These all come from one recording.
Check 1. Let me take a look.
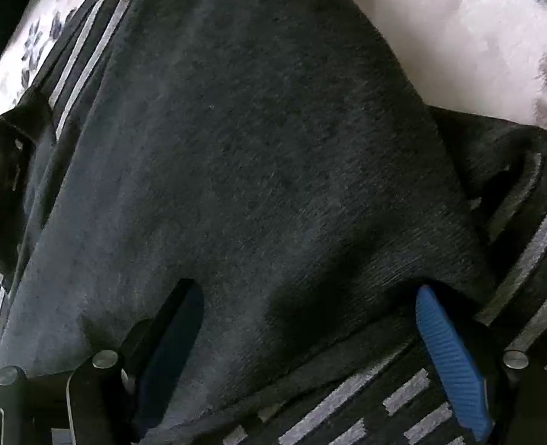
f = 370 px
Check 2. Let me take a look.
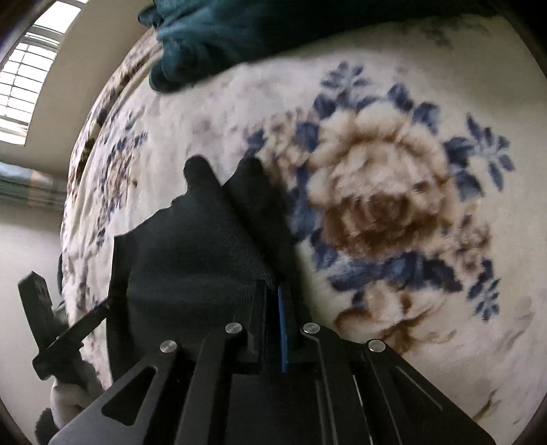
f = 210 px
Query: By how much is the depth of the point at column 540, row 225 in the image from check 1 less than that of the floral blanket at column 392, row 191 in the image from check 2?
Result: 3 cm.
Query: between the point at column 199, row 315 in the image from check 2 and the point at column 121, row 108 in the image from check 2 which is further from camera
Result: The point at column 121, row 108 in the image from check 2.
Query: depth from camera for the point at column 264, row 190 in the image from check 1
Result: 12 cm.
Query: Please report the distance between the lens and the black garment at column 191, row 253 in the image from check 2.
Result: 17 cm.
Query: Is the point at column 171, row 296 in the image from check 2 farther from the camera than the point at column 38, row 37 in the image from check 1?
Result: No.
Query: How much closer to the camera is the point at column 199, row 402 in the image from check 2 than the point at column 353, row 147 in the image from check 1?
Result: 6 cm.
